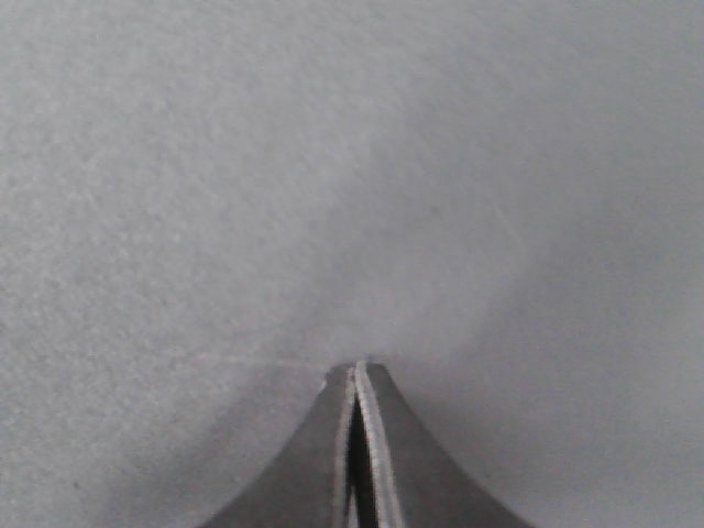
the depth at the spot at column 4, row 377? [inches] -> Depth: 3.9 in.
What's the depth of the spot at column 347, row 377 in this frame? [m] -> Estimated at 0.106 m.
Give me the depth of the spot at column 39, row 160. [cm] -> 10.3 cm from the camera.
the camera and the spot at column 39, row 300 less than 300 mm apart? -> yes
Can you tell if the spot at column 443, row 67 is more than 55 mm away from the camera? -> yes
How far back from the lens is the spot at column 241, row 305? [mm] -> Estimated at 111 mm.
